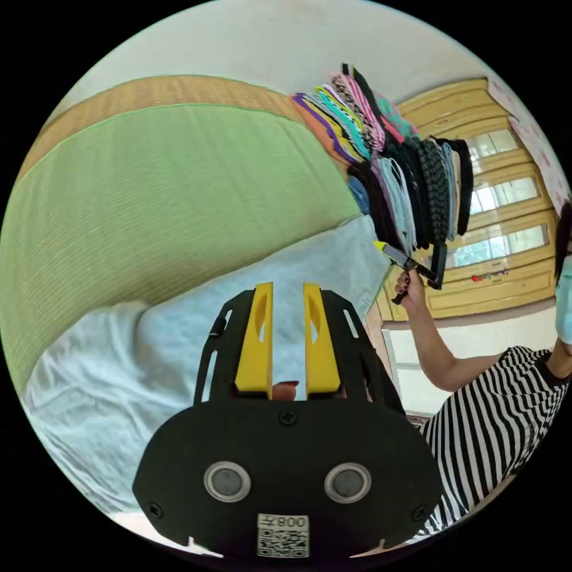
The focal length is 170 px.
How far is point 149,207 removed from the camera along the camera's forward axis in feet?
0.471

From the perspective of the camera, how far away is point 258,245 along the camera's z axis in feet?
0.756

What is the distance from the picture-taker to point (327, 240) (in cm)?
30.5

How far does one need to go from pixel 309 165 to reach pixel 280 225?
22.5 centimetres

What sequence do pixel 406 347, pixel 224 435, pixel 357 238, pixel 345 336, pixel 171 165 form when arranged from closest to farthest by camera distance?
pixel 224 435 → pixel 345 336 → pixel 171 165 → pixel 357 238 → pixel 406 347

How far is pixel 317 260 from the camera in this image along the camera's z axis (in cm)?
28.1

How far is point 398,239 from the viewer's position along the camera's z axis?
440 mm

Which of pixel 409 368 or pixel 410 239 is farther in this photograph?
pixel 409 368

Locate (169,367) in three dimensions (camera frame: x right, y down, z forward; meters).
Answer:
(-0.122, 0.077, 0.135)

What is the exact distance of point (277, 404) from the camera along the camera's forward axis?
0.051 m

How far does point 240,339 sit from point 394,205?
0.552 metres

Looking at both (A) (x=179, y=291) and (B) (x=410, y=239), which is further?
(B) (x=410, y=239)

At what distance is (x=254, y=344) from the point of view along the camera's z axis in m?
0.078

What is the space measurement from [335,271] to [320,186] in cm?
21.5

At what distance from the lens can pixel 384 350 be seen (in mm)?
1441

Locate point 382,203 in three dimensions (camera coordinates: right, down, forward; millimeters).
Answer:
(274, -259, 408)

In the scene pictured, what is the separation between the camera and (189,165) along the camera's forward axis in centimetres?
17.5

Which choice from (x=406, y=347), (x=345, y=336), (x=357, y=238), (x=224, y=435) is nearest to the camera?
(x=224, y=435)

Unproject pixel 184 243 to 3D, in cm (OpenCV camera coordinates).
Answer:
(-12.2, -5.6, 16.9)

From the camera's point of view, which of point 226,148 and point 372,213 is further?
point 372,213

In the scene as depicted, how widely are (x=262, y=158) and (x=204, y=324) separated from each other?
0.303 m

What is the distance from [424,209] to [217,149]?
1.754ft

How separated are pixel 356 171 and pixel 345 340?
528 millimetres
